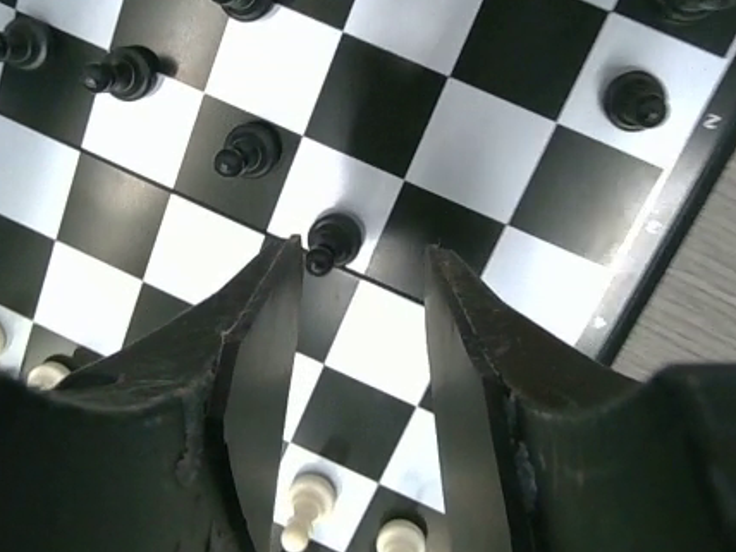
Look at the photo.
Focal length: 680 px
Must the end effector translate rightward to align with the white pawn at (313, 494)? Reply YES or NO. NO
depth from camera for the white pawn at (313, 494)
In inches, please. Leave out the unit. 8.5
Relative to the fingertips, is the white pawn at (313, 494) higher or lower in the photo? lower
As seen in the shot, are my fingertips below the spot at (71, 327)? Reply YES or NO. NO
